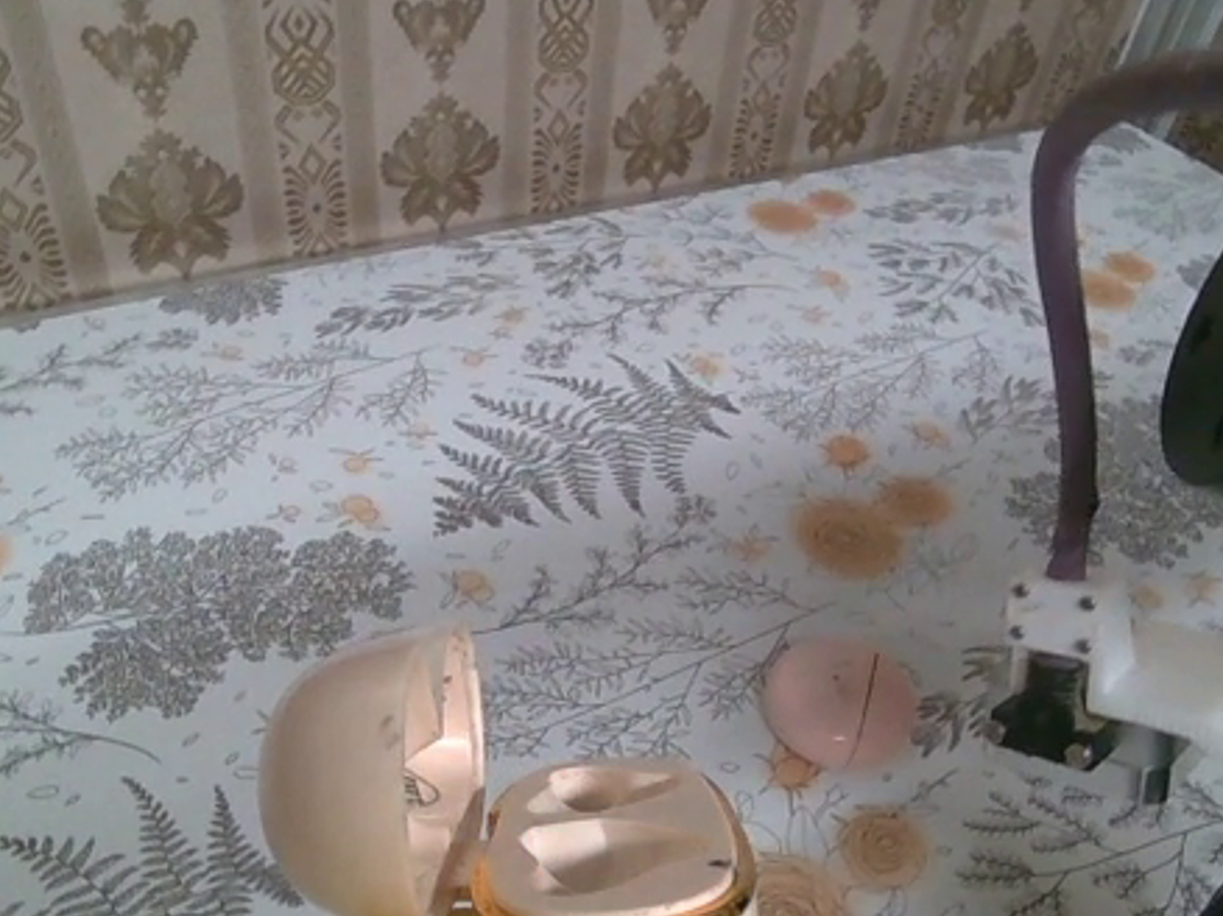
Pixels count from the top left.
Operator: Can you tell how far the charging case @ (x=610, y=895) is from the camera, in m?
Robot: 0.078 m
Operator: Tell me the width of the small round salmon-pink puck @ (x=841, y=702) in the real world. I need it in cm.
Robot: 5.2 cm
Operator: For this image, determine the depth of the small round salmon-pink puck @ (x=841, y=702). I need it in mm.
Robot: 354 mm
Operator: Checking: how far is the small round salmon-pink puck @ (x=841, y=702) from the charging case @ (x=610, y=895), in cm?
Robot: 28.7 cm
